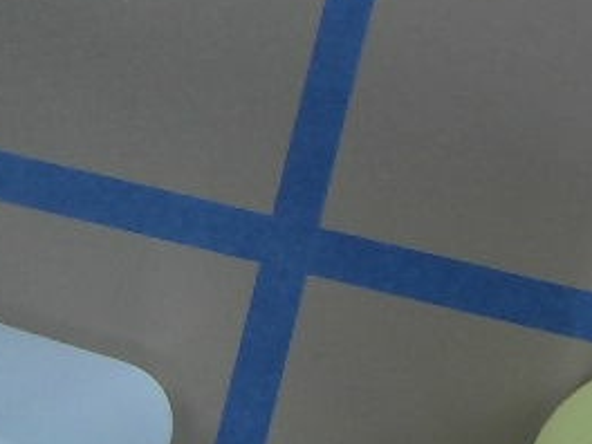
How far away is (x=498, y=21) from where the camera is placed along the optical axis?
0.676 feet

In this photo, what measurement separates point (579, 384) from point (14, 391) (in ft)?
0.353

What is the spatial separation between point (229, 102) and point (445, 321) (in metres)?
0.062

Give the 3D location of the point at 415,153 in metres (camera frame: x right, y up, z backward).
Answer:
(0.024, 0.014, -0.209)

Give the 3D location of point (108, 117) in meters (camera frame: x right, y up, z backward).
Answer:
(-0.037, 0.021, -0.216)

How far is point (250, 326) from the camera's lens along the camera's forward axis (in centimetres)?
21.4

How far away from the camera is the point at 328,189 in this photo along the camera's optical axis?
0.693 feet

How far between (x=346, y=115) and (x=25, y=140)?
0.065 meters

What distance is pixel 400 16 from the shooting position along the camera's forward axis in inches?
8.21

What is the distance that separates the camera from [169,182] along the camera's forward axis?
0.706 ft

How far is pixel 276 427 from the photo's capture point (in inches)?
8.41

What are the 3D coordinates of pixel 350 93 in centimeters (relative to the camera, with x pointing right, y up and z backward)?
(1.1, 2.6, -21.0)

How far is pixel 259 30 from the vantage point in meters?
0.212

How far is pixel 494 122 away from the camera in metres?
0.207

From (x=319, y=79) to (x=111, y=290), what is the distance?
0.194ft

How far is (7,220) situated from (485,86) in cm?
10.0

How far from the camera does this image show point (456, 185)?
0.208m

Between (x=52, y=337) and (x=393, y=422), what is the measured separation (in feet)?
0.229
